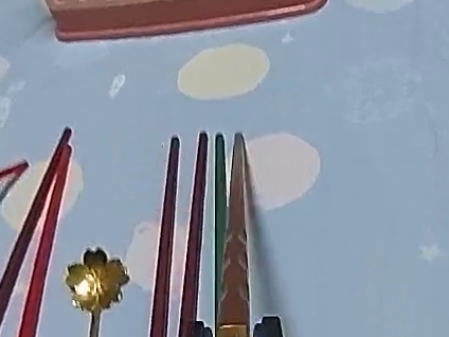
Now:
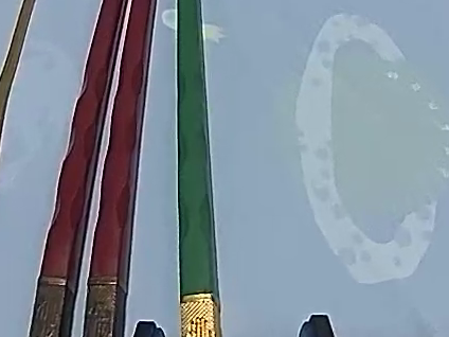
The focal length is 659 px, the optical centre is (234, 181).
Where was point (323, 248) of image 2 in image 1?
out of view
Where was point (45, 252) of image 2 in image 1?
out of view
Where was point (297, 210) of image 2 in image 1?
out of view
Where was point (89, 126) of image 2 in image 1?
out of view
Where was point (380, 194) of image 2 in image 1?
out of view
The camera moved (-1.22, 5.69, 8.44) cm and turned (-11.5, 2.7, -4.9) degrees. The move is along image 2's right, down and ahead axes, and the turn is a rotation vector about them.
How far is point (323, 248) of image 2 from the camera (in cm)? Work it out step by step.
In image 1: out of view, so can't triangulate
Depth by eye ≈ 13.5 cm
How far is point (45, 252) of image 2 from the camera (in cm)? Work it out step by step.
In image 1: out of view, so can't triangulate
Depth by eye ≈ 14.2 cm
